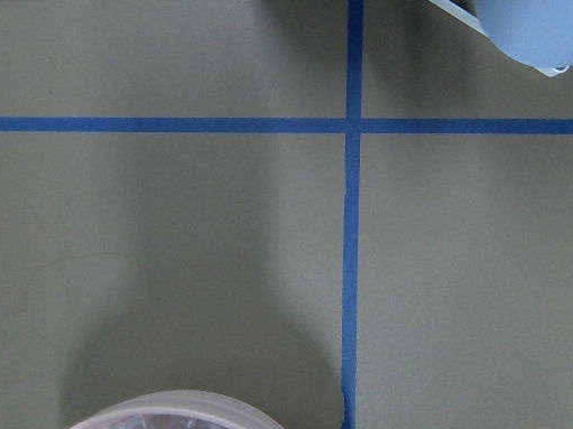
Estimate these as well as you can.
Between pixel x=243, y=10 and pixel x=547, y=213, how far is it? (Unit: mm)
245 millimetres

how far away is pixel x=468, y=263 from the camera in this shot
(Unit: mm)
349 millimetres

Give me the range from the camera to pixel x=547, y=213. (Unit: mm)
341 millimetres

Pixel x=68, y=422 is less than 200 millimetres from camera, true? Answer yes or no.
no

